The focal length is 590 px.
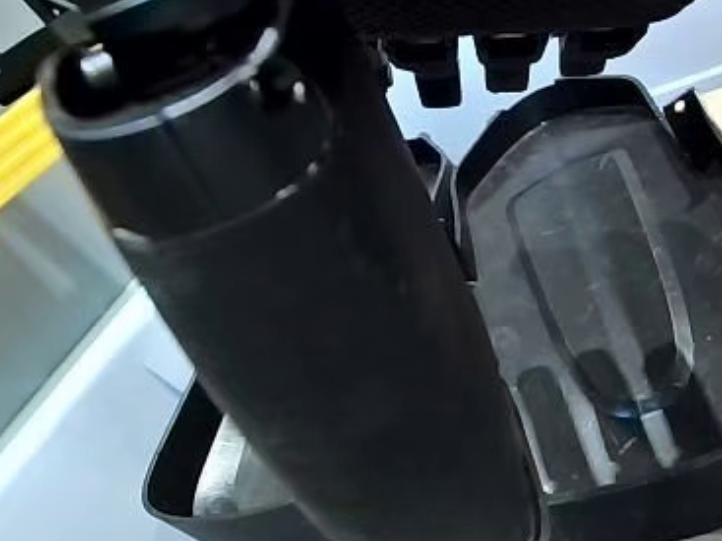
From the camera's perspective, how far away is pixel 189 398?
12.81 inches

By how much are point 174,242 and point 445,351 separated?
35 mm

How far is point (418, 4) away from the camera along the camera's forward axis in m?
0.063

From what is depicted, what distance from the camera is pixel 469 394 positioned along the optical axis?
0.081 m

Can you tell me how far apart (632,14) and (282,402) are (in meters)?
0.061

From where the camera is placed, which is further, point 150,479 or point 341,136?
point 150,479

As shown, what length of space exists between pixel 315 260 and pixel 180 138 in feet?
0.059

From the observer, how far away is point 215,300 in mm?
68

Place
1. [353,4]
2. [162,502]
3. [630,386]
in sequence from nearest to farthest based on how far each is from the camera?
[353,4] → [630,386] → [162,502]

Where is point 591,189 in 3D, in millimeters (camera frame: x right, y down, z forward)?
(115, -41, 282)

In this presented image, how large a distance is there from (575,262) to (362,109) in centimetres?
21.4

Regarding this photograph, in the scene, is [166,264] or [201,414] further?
[201,414]

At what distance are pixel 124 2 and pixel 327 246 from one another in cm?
3.0

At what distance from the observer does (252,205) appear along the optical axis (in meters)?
0.063

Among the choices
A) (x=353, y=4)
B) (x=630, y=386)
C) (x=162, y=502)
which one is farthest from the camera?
(x=162, y=502)

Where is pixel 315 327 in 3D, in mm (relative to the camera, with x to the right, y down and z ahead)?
(-5, 6, 70)

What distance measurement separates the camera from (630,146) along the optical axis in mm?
284

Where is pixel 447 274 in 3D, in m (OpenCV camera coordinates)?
(0.011, 0.000, 0.076)

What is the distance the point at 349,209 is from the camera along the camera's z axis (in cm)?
6.7

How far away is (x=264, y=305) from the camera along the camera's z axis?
6.8cm

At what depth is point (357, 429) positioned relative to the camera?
3.04 inches

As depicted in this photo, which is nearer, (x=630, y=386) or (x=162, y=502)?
(x=630, y=386)
